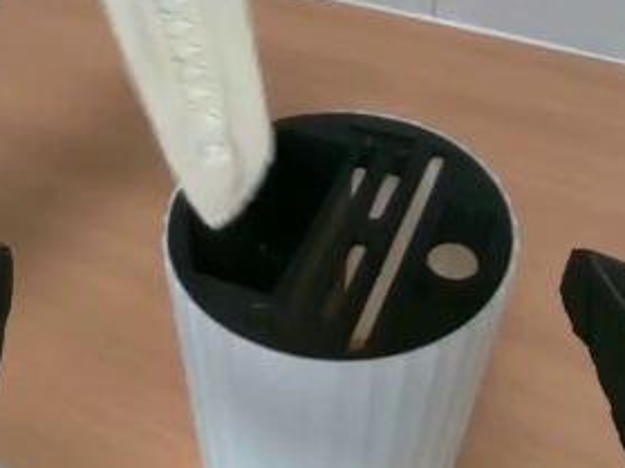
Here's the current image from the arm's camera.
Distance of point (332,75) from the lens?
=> 28.9 in
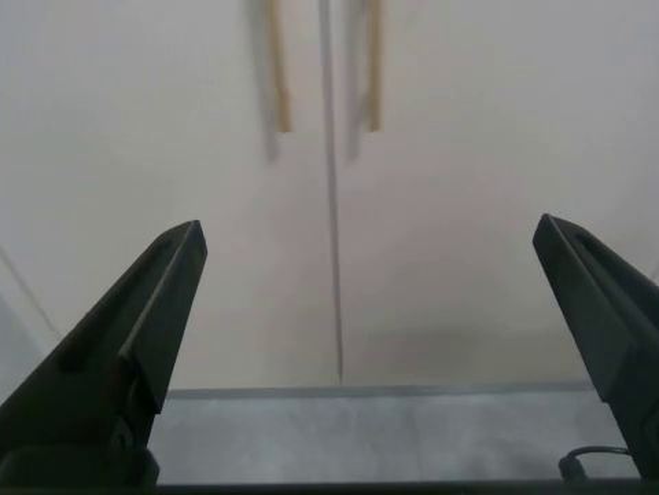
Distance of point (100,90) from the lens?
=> 14.6 in
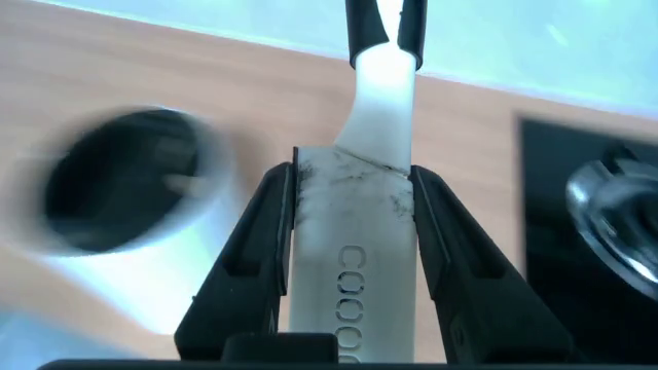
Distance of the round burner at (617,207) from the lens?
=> 17.5 in
